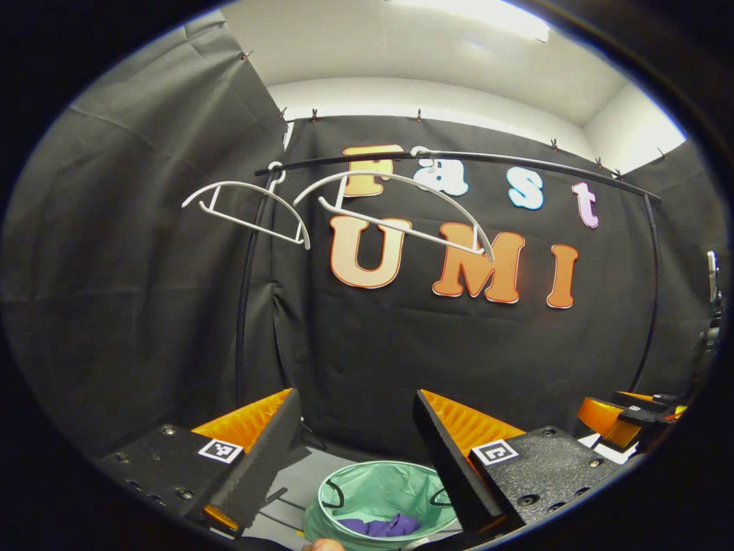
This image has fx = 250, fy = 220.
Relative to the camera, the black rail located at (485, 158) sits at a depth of 39.3 centimeters.
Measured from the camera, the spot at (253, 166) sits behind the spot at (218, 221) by 16.3 centimeters.
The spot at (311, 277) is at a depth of 102.9 centimeters.
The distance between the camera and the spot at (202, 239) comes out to 62.5 centimeters.
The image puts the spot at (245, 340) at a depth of 84.7 centimeters.
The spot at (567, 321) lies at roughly 72.3 centimeters from the camera.
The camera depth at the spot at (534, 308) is 78.2 centimeters.
